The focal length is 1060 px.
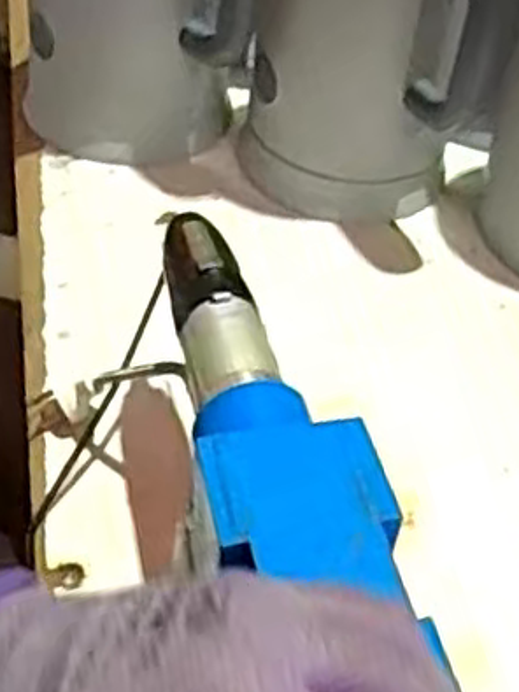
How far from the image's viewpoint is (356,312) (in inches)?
28.71

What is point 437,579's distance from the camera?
59.5 cm

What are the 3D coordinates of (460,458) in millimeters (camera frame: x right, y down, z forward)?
(122, 67, 653)

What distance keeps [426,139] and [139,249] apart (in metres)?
0.224

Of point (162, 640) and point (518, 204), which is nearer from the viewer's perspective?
point (162, 640)

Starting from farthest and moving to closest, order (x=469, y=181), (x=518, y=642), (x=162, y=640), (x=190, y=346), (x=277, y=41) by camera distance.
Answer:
(x=469, y=181) > (x=277, y=41) > (x=518, y=642) > (x=190, y=346) > (x=162, y=640)

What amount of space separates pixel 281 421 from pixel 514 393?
0.300 metres

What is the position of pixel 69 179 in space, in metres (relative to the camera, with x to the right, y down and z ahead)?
(-0.147, -0.129, 0.820)

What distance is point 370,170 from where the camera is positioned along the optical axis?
0.783m

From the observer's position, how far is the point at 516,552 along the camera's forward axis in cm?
61.4

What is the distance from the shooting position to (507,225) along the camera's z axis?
78.0cm

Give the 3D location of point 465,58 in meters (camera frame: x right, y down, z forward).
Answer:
(0.139, -0.194, 0.694)

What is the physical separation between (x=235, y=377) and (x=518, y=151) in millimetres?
351

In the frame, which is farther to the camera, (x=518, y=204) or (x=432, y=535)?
(x=518, y=204)

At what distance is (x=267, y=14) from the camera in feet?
2.424

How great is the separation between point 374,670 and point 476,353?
17.46 inches

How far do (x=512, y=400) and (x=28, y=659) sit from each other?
1.484 feet

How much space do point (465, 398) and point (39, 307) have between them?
28.7 cm

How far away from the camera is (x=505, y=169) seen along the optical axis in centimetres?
74.9

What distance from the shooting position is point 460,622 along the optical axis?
57.8 cm

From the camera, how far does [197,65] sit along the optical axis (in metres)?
0.775

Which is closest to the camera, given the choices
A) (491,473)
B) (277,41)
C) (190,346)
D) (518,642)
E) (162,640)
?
(162,640)

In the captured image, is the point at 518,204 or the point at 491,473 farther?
the point at 518,204
